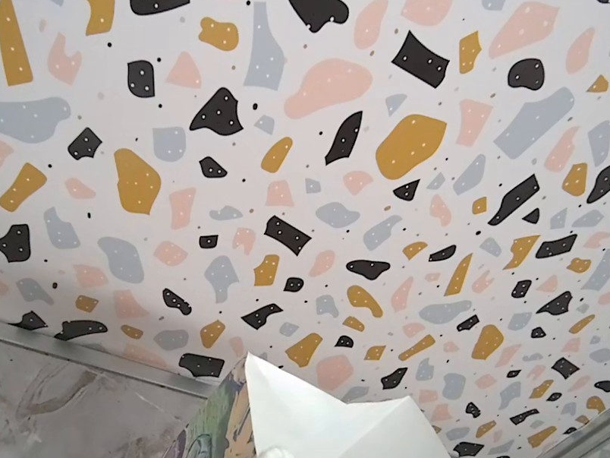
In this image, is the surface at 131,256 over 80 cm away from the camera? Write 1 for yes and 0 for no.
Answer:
0
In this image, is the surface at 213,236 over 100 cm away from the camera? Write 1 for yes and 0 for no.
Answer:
0
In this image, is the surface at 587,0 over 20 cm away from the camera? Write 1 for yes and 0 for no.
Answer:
1
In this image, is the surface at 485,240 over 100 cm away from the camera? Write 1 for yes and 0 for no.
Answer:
0
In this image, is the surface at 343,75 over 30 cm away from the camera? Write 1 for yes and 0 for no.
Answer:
1
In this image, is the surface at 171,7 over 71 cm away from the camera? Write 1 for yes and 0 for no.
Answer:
0
